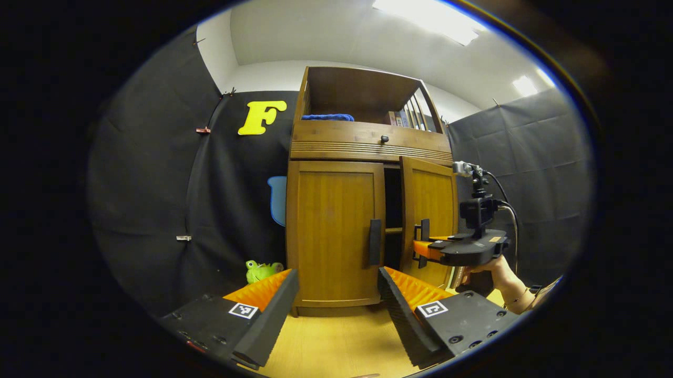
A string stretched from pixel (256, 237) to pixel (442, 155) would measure 100 cm.
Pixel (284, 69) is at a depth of 112 cm.
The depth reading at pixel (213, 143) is 82 cm.
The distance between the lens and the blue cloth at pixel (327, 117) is 55 cm.
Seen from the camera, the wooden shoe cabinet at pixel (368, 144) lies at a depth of 49 cm.
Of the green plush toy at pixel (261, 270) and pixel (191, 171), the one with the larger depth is pixel (191, 171).
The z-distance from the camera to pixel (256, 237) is 84 cm.
